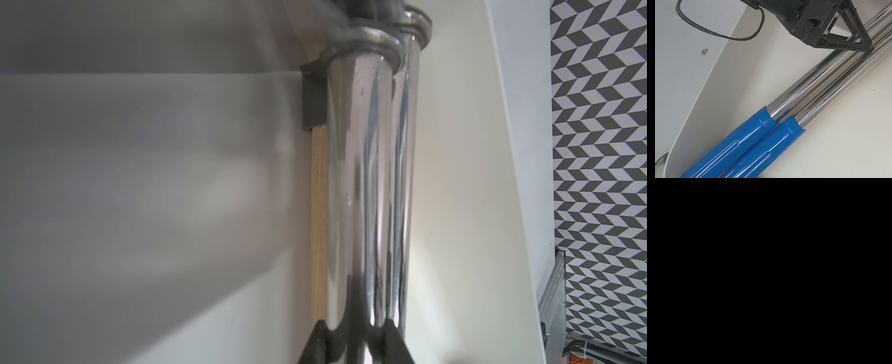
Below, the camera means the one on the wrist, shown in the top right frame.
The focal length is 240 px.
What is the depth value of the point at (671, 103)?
44.1 centimetres
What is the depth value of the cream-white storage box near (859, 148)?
31.7 centimetres
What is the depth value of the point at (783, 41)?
39.7 centimetres
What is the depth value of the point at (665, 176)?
33.0 centimetres
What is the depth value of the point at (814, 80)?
31.3 centimetres
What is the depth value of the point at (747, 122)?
32.8 centimetres
